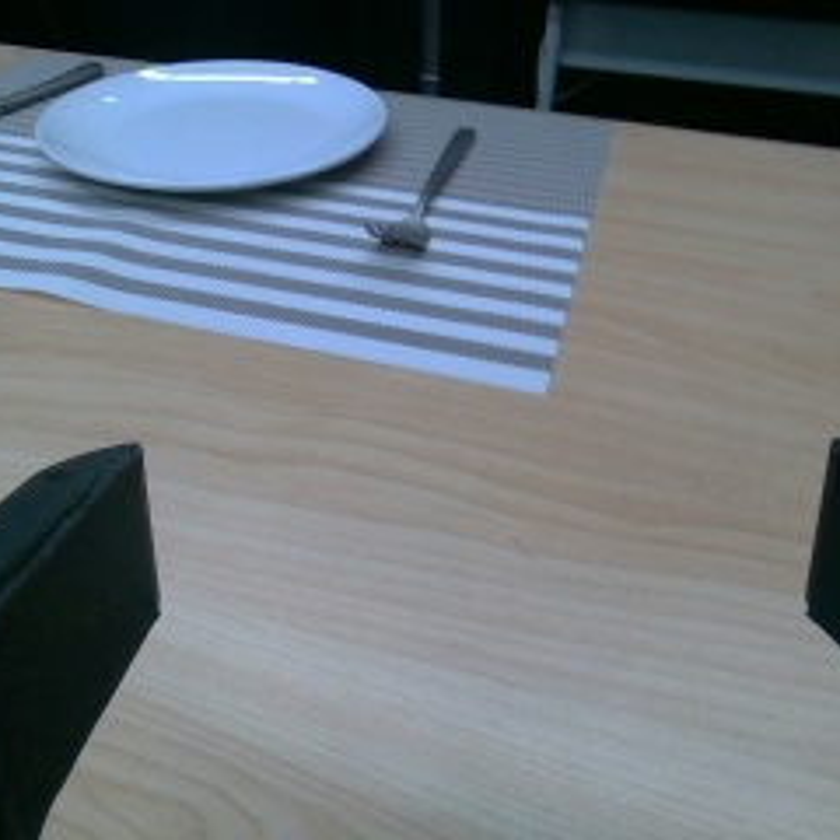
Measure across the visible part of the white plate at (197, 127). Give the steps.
Physical size ~ 19.9 cm
Edge pixels: (36, 126), (383, 126)
Apparent size = 383 - 36 = 347 px
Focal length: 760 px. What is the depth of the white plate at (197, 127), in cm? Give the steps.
Distance from the camera = focal length * physical size / apparent size = 760 * 19.9 / 347 = 43.6 cm
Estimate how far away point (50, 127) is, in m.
0.436
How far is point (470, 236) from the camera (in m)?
0.381
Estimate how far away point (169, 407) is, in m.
0.278
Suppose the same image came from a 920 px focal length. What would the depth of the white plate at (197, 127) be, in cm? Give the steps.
Distance from the camera = focal length * physical size / apparent size = 920 * 19.9 / 347 = 52.8 cm
